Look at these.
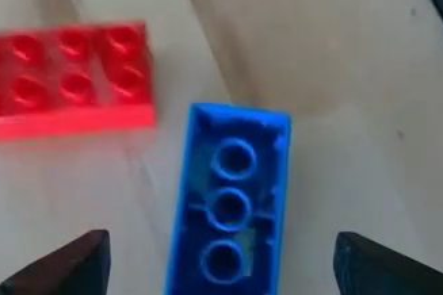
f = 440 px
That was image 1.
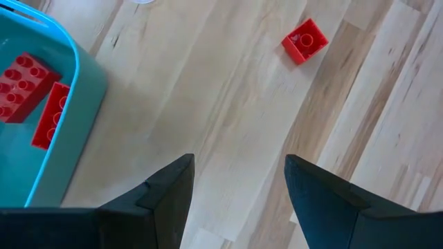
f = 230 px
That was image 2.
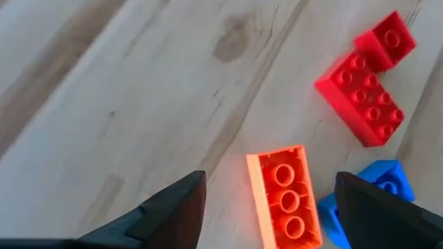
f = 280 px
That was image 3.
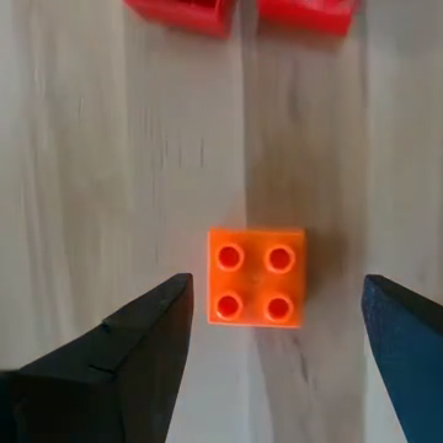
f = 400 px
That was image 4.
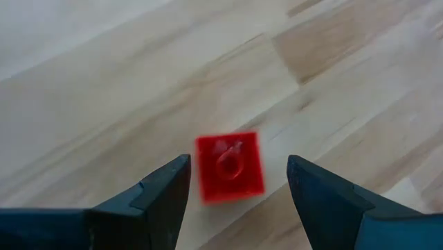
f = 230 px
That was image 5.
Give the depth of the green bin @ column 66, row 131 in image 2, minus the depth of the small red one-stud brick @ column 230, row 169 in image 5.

0.059 metres

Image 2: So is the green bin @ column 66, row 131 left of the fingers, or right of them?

left

